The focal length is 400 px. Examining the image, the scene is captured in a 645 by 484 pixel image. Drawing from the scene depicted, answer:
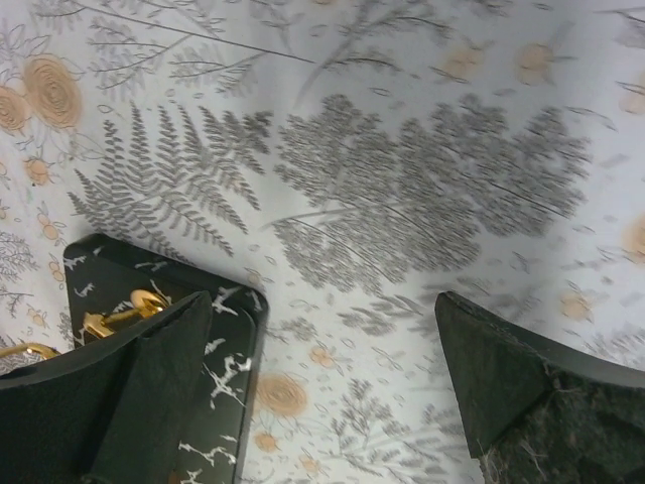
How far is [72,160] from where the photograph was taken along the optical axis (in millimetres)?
245

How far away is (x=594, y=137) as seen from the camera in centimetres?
16.4

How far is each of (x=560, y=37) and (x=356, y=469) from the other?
29.0 centimetres

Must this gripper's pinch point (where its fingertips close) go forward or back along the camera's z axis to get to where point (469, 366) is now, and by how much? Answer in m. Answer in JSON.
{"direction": "back", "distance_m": 0.036}

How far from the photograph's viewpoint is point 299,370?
264 millimetres

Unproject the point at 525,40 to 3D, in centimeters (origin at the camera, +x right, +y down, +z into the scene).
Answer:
(8.0, -8.3, 15.7)

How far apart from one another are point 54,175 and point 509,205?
27.3cm

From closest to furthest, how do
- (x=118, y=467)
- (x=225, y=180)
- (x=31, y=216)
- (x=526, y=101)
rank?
(x=118, y=467), (x=526, y=101), (x=225, y=180), (x=31, y=216)

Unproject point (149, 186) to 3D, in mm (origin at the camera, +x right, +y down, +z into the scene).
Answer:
(-106, -36, 236)

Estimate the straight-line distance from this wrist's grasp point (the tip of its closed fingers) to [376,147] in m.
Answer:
0.08

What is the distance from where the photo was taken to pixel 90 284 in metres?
0.26

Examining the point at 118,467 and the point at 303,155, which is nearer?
the point at 118,467

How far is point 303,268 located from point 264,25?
0.13 m

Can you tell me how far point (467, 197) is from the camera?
18.8cm

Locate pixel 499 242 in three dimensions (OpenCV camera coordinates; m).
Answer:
(0.085, -0.002, 0.193)

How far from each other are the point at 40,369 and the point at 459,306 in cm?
10.8

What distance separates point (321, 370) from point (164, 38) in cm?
21.1

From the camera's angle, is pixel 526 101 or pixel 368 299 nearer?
pixel 526 101

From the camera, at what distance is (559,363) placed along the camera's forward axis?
0.08 metres

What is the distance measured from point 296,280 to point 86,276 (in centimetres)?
14.1

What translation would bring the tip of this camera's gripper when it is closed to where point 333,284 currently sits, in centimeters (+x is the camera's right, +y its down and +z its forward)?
(0.5, 0.4, 8.0)

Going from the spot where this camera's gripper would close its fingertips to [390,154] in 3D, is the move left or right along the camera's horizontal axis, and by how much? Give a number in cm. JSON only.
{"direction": "right", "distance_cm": 3.2}

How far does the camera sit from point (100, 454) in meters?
0.08

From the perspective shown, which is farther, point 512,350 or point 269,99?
point 269,99

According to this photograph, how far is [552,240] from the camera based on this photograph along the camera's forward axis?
185 mm

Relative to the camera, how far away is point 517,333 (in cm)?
9.8

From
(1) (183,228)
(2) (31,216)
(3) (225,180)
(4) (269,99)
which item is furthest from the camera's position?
(2) (31,216)
